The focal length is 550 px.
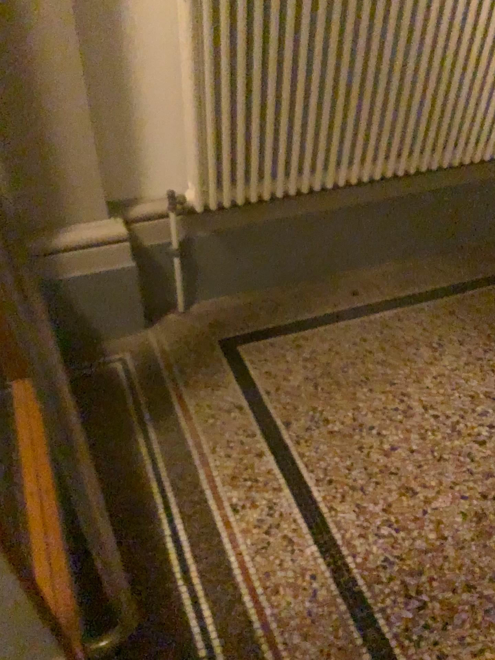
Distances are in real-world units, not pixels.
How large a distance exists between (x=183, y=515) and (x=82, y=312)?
2.47ft

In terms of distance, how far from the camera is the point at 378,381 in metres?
1.80

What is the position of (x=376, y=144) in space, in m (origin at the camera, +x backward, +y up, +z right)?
(-1.84, 0.59, 0.43)

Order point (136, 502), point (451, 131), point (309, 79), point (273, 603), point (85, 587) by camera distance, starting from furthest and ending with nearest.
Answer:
point (451, 131), point (309, 79), point (136, 502), point (273, 603), point (85, 587)

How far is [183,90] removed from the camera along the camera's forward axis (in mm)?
1629

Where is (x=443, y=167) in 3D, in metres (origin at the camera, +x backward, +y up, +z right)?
(-2.04, 0.57, 0.72)

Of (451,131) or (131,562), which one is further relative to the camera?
(451,131)

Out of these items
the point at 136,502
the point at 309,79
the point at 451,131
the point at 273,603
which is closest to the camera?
the point at 273,603

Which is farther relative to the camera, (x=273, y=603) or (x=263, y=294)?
(x=263, y=294)

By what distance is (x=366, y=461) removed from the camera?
157 cm

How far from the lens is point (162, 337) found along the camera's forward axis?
76.2 inches

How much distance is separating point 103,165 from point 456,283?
1421mm

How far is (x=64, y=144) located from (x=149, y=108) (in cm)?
28

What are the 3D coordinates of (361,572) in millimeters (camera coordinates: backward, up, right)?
(-1329, -598, 274)

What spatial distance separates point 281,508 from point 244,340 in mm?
651

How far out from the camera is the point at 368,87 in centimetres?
170

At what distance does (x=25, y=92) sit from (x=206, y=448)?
1051mm

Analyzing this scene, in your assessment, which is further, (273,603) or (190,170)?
(190,170)

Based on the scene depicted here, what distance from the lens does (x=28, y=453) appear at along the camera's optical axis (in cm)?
103

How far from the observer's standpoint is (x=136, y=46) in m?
1.50

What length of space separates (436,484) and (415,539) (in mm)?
182

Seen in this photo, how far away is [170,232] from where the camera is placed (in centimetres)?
185

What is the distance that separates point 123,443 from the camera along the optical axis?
5.23ft
